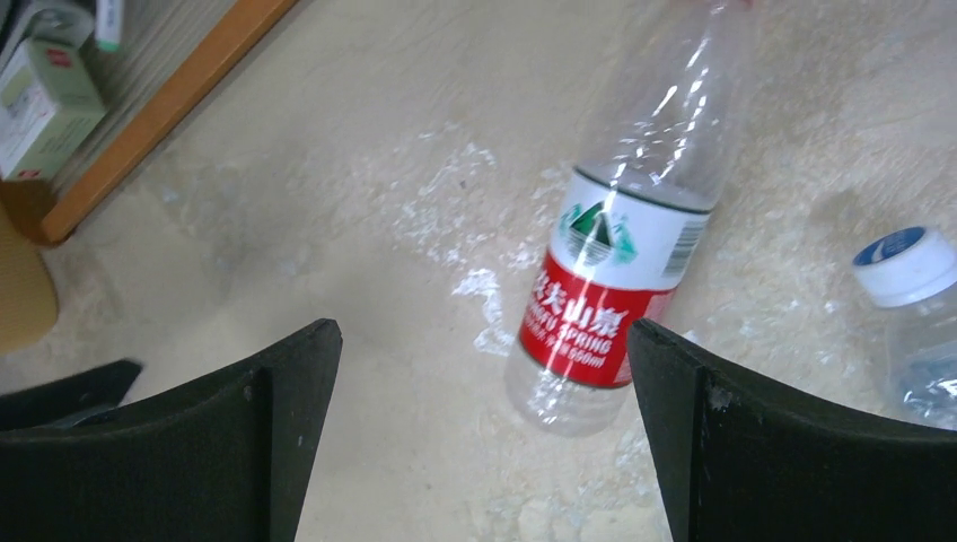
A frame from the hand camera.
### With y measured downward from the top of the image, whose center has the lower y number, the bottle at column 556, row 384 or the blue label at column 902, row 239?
the blue label

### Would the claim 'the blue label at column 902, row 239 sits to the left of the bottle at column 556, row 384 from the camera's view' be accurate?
no

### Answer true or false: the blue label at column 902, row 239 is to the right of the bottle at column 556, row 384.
true

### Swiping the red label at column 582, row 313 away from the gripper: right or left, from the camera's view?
right

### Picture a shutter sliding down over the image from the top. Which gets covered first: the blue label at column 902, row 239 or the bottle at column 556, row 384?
the blue label

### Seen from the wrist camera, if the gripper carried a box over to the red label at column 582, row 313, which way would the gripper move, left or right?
right

